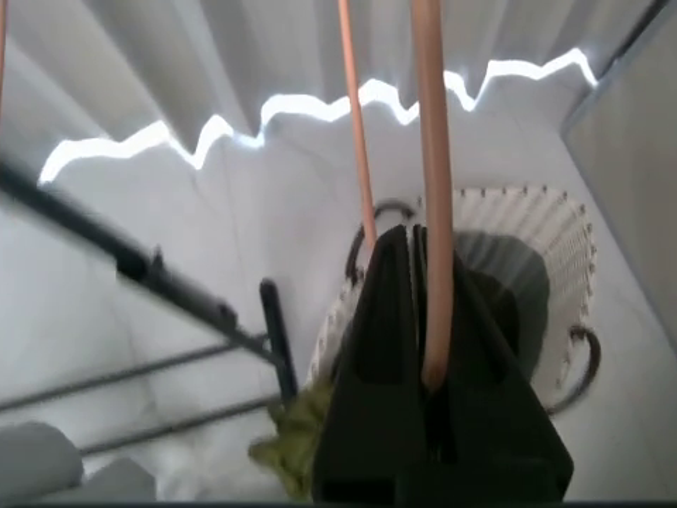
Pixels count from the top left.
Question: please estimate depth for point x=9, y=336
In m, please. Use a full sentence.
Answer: Point x=9, y=336 lies at roughly 1.138 meters from the camera.

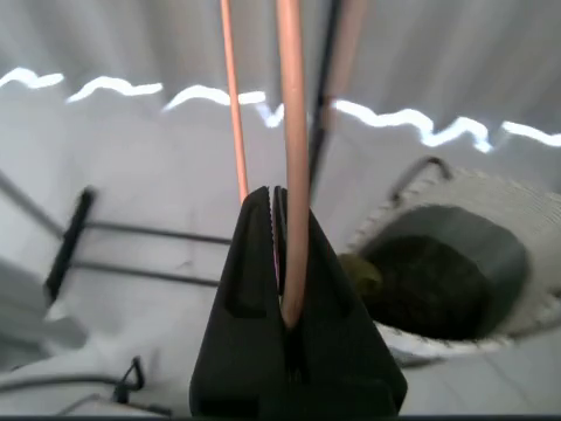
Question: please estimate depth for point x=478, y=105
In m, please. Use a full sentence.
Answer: Point x=478, y=105 lies at roughly 1.337 meters from the camera.

